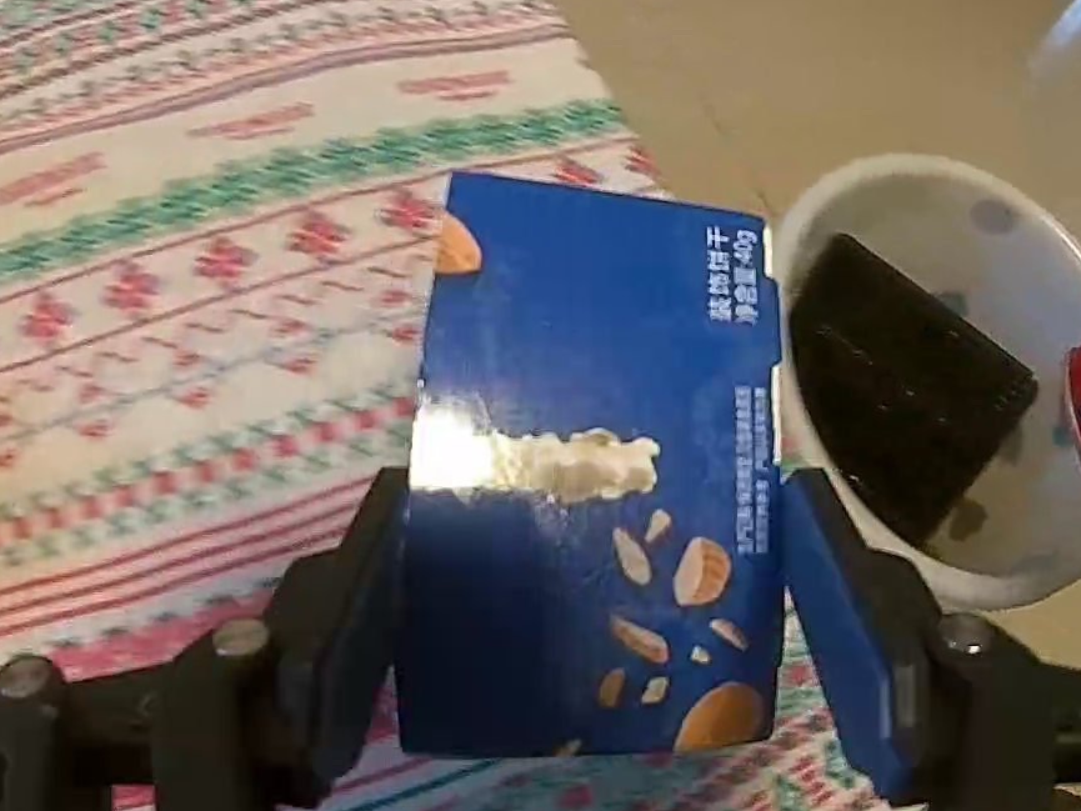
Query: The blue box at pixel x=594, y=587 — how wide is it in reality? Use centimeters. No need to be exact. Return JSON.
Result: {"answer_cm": 5}
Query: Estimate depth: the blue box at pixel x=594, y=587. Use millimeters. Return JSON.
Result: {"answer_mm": 103}
